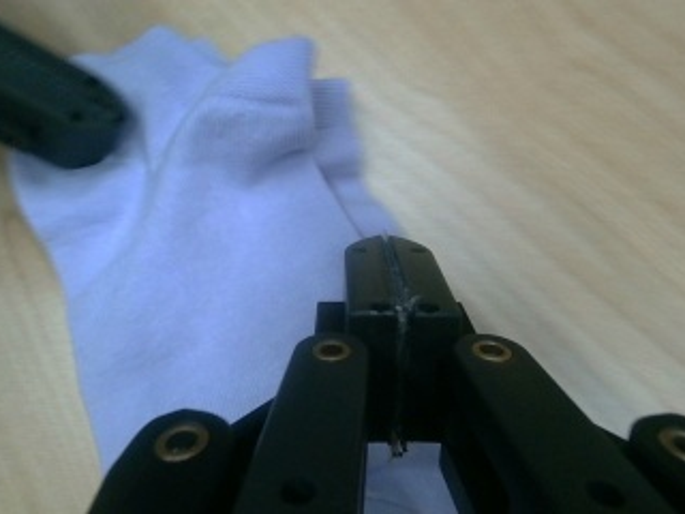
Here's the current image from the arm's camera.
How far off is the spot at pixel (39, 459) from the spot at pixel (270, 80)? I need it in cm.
12 centimetres

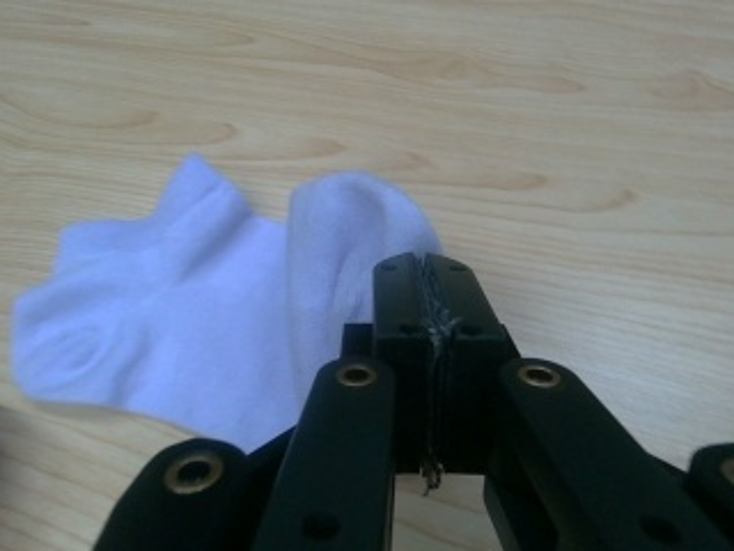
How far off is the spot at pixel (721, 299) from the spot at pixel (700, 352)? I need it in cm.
2 centimetres

